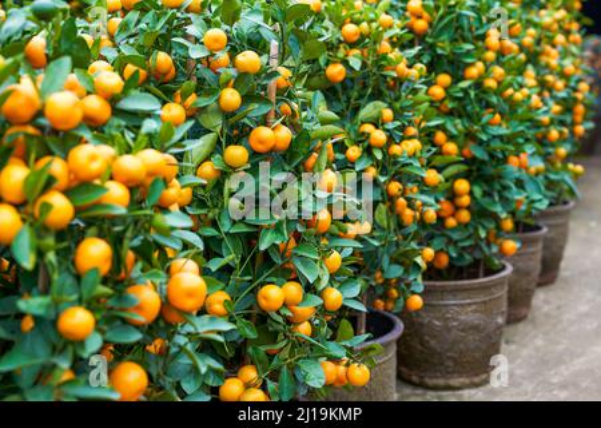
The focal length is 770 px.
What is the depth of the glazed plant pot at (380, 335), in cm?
253.1
